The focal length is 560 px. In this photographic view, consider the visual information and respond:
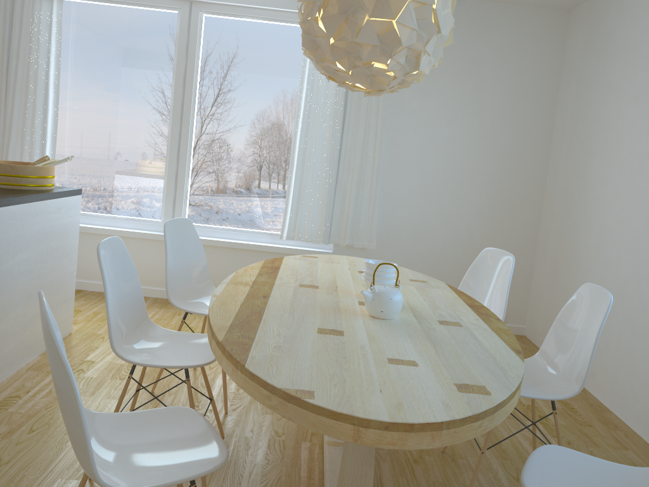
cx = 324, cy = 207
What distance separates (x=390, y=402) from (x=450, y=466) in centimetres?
137

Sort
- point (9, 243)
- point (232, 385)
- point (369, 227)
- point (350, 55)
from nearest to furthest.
1. point (350, 55)
2. point (9, 243)
3. point (232, 385)
4. point (369, 227)

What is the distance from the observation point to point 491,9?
4.53m

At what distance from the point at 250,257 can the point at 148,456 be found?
316 cm

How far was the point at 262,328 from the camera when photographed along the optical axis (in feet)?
6.15

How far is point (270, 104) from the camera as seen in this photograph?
4674mm

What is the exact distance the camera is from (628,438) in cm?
300

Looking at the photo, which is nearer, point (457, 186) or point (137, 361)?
point (137, 361)

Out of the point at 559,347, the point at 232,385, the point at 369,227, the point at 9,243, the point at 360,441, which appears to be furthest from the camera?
the point at 369,227

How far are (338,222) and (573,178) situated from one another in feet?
5.96

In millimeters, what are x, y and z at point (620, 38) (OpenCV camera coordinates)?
(1955, -1122, 3709)

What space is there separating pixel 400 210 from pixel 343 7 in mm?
2797

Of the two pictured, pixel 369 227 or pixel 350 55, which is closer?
pixel 350 55

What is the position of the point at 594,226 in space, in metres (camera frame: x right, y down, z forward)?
(1.82, 0.12, 3.79)

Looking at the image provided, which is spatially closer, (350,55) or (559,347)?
(350,55)

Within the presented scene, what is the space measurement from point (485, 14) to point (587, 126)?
1.24 metres

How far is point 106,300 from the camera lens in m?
2.11

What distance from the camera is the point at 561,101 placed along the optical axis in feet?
14.9

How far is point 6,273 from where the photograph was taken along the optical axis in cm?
281

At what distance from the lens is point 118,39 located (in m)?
4.62

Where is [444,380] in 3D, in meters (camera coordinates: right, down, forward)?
(0.34, 0.49, 1.58)

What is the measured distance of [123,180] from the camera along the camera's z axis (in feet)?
15.5

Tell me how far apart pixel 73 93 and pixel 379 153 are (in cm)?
259
